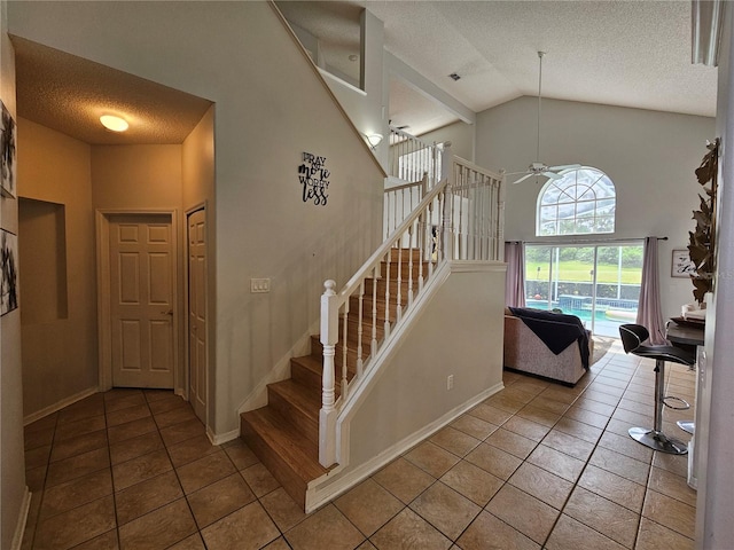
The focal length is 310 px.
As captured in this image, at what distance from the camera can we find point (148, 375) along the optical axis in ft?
11.3

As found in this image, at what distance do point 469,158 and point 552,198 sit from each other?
2336mm

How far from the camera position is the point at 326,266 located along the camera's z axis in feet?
10.2

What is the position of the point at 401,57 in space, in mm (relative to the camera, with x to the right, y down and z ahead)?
(671, -4167, 6008)

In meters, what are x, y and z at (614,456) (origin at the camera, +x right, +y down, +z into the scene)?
(1.91, 1.41, 2.42)

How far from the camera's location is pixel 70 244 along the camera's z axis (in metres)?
3.10

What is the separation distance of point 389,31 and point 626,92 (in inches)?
169

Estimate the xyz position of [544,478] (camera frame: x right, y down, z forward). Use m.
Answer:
(1.22, 1.40, 2.15)

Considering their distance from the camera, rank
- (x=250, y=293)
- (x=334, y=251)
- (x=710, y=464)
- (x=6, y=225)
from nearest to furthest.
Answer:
(x=710, y=464) → (x=6, y=225) → (x=250, y=293) → (x=334, y=251)

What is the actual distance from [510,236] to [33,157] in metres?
8.16

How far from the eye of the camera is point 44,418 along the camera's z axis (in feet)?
9.24

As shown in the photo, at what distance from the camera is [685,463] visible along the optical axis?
7.68ft

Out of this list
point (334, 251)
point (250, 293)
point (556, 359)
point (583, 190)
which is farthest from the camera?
point (583, 190)

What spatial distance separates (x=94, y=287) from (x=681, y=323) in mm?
5396

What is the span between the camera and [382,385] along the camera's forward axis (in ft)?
7.48

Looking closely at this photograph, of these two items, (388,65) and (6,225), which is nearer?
(6,225)

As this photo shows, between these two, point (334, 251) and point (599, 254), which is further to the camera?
point (599, 254)

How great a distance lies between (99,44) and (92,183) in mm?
1872

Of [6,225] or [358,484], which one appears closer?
[6,225]

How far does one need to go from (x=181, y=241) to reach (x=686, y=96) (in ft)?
25.1

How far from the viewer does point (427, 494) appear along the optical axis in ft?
6.57

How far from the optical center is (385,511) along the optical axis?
1.86 m

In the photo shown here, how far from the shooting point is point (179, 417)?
2.88m
